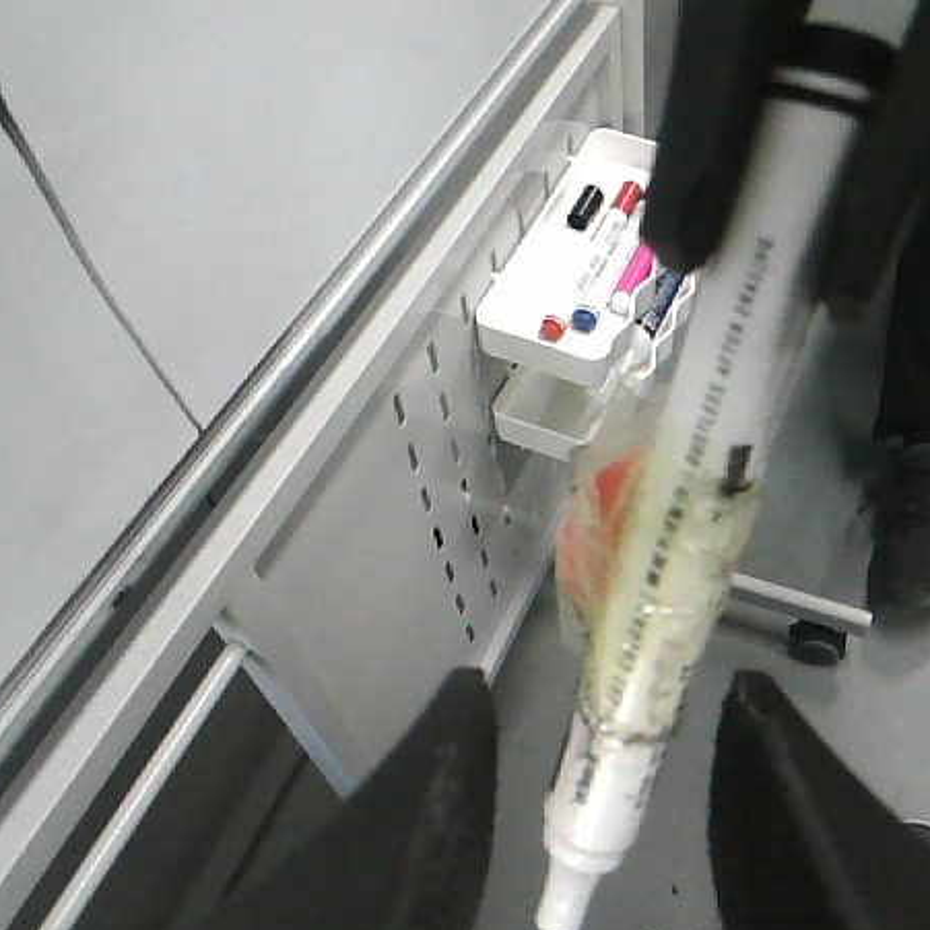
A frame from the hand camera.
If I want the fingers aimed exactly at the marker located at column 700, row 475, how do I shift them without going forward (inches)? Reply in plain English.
0 inches to the right and 1 inch up, roughly.

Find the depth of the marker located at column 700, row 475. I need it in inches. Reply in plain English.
I'd say 5 inches.

